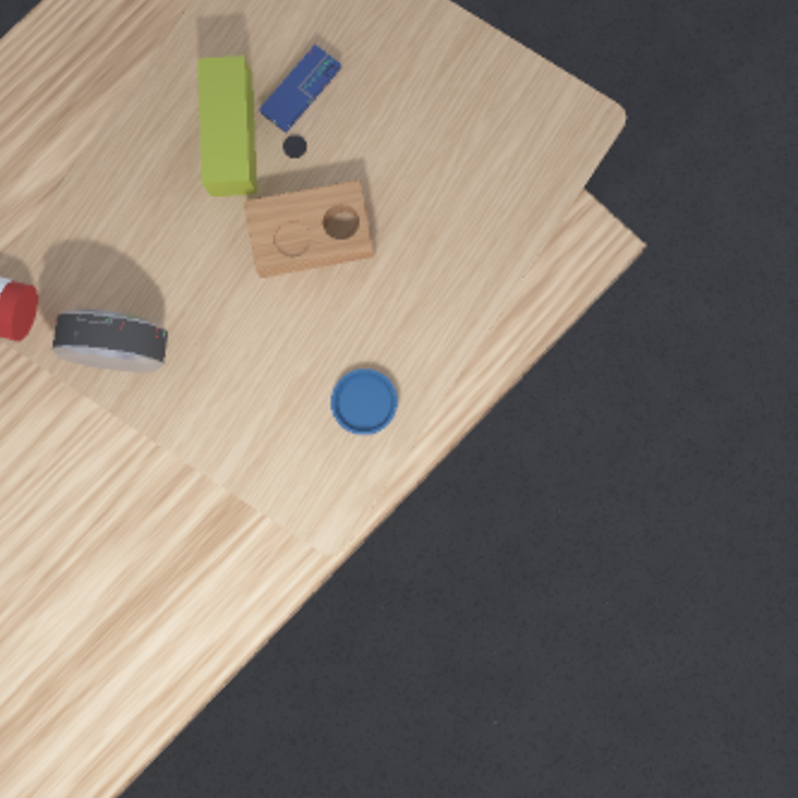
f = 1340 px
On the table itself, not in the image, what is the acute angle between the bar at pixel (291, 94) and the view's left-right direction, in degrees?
51
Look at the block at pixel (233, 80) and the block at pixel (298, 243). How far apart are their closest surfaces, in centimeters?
1.2
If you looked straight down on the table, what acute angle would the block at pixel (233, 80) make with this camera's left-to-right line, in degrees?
87
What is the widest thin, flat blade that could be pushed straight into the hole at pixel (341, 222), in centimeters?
3.0
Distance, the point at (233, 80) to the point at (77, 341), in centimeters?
25.1
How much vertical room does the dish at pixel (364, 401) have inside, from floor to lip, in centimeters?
0.8
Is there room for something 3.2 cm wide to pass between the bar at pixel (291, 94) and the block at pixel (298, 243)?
yes
